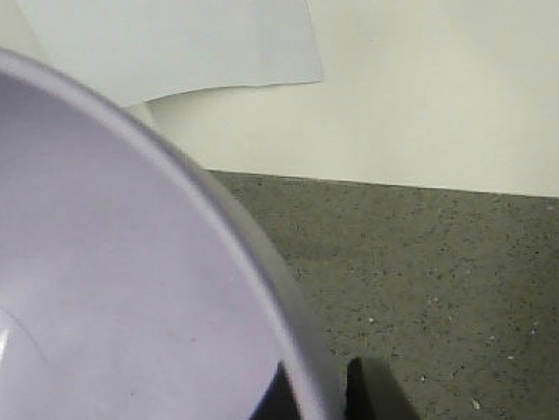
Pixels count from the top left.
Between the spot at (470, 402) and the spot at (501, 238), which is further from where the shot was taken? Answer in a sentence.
Of the pair the spot at (501, 238) and the spot at (470, 402), the one farther out is the spot at (501, 238).
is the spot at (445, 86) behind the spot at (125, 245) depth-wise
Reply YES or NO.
YES
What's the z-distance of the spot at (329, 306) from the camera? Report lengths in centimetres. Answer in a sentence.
The range from the camera to the spot at (329, 306) is 53 centimeters.
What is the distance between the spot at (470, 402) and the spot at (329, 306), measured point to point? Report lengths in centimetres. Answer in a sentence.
As the crow flies, the spot at (470, 402) to the spot at (329, 306) is 13 centimeters.
